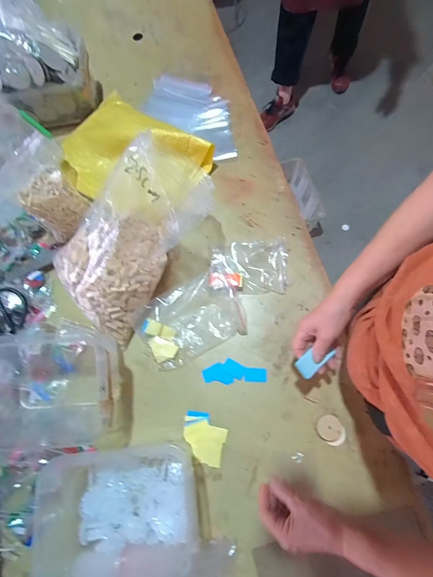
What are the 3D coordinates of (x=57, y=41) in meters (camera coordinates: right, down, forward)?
(-0.391, -0.608, 0.704)

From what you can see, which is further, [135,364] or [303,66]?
[303,66]

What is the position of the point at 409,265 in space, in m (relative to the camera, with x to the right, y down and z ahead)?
(0.246, -0.029, 0.360)

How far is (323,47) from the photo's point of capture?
1.521 metres

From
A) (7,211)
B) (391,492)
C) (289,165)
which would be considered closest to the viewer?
(391,492)

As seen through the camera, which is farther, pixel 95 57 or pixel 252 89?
pixel 252 89

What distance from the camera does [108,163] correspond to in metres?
0.731

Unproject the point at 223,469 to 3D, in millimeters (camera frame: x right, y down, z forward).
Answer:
(13, 337, 525)

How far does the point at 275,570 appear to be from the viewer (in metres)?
0.471

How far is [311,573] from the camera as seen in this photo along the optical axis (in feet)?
1.535

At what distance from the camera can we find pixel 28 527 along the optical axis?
52.0 cm

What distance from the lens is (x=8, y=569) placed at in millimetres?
515

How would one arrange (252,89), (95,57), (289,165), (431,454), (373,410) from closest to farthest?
(431,454) → (373,410) → (95,57) → (289,165) → (252,89)

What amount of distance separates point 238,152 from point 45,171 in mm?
449

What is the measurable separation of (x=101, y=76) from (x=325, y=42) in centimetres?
130.2

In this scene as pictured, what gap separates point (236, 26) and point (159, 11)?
146.6cm

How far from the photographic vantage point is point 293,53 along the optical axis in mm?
1495

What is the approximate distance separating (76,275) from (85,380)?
0.723ft

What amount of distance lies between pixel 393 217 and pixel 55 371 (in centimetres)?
66.8

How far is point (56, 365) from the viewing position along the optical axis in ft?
1.956

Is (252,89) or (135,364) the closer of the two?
(135,364)

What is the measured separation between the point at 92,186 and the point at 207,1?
0.723 metres

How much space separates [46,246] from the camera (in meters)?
0.676
